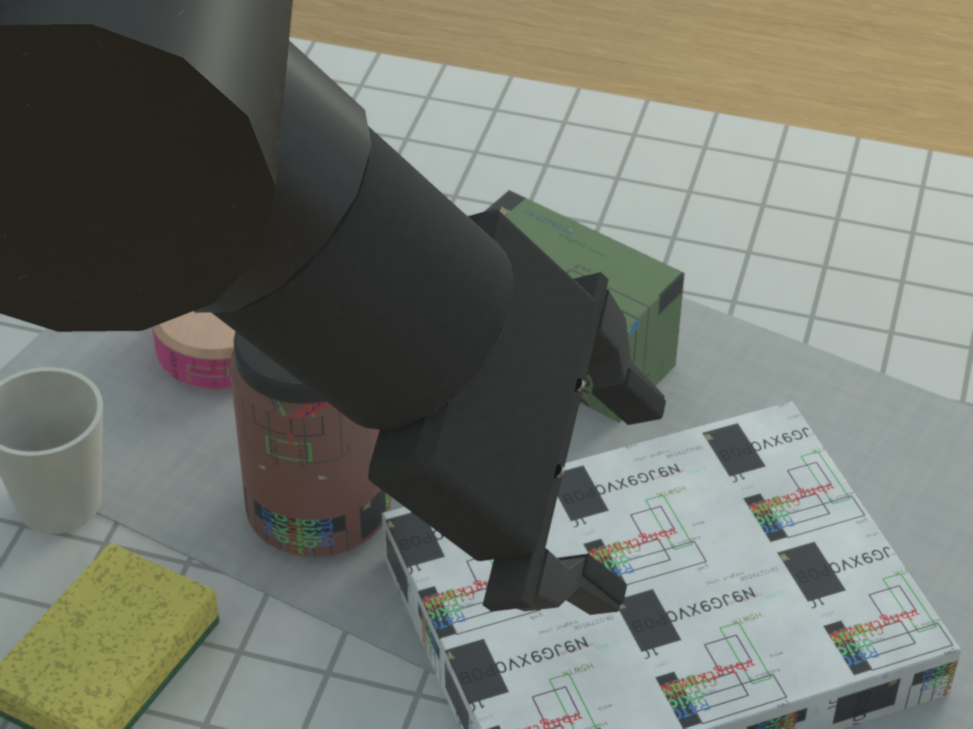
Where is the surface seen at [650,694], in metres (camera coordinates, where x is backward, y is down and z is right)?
(-1.069, 0.172, 0.085)

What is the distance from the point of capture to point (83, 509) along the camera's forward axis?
1193mm

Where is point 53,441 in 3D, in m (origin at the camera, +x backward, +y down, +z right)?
(-1.216, 0.046, -0.256)

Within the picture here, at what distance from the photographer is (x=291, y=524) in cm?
116.3

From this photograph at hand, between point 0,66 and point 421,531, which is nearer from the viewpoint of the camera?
point 0,66

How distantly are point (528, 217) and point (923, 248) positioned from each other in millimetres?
289

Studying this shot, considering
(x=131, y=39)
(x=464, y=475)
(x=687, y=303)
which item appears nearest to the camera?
(x=131, y=39)

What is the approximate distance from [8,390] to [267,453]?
16.7 centimetres

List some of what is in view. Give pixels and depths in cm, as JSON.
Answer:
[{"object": "box", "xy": [706, 599], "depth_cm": 111.5}]

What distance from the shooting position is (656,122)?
1.49m

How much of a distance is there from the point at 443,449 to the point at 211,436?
63.8 cm

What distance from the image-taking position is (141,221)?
0.54 metres

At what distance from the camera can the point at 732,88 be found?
8.637 ft

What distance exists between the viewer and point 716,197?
4.680 feet

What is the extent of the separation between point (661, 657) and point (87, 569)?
323 mm

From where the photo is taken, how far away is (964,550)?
3.919 feet

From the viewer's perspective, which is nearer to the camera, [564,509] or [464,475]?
[464,475]

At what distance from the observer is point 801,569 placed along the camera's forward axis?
44.53 inches
